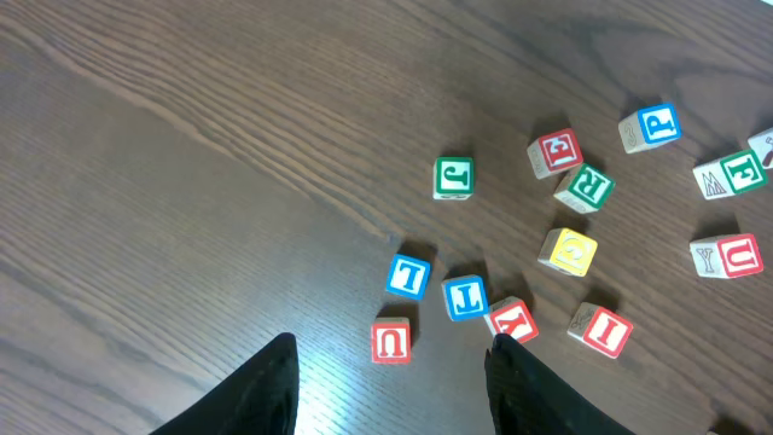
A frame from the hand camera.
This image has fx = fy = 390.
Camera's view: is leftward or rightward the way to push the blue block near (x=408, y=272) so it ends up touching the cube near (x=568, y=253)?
Rightward.
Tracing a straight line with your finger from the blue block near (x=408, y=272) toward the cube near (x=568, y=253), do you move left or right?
Right.
